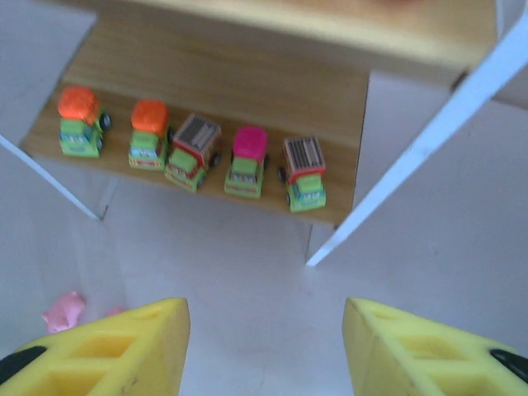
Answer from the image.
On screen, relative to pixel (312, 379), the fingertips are higher.
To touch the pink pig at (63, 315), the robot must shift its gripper 22 cm left, 20 cm down and 19 cm forward.
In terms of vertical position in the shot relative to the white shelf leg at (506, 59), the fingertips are further down.
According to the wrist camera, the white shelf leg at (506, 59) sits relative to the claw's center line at 7 cm up.
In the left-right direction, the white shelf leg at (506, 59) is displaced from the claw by 7 cm right.
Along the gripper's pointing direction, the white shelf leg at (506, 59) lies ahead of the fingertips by 4 cm.
